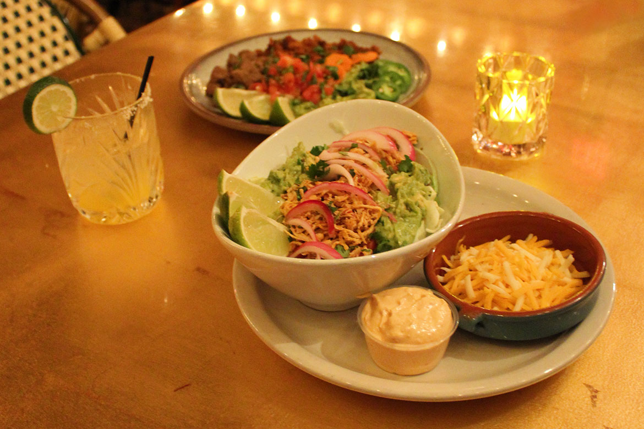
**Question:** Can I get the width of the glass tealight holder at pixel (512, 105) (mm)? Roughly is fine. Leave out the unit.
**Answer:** 61

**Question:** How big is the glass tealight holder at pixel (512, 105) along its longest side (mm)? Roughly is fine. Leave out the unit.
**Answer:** 90

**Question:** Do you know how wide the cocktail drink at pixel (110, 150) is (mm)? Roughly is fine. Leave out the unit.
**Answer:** 79

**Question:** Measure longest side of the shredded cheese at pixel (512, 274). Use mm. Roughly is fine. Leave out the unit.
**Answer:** 97

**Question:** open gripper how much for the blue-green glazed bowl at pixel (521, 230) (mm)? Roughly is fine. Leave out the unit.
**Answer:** 115

